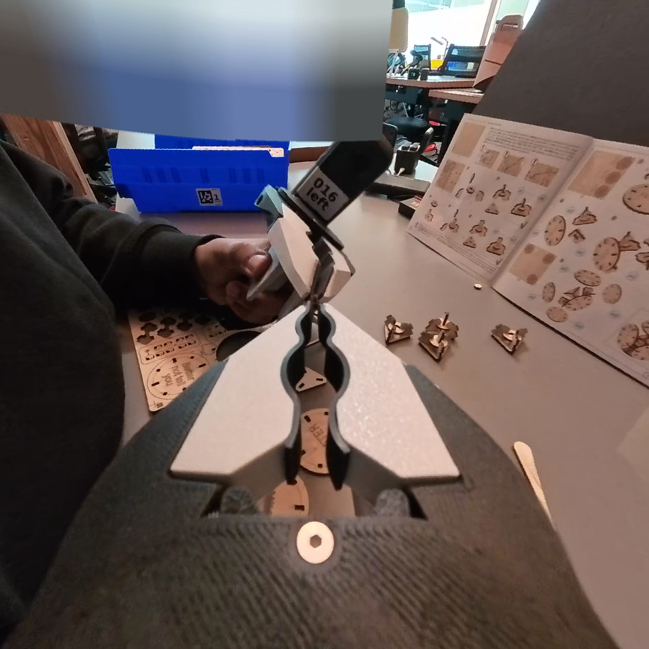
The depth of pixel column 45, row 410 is 17.8 cm.
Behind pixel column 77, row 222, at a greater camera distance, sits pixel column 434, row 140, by 243.6 cm.
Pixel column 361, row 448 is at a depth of 6.9 cm.
